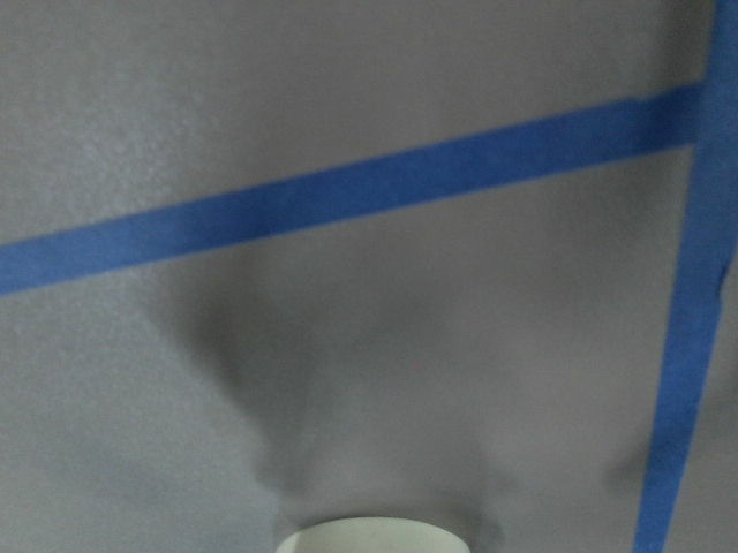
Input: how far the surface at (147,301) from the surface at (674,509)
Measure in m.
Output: 0.161
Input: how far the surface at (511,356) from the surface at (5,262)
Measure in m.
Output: 0.101
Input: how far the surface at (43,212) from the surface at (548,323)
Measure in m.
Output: 0.096
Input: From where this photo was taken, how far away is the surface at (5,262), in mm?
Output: 97
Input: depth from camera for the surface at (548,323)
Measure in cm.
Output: 10.9
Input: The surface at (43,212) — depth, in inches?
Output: 3.6
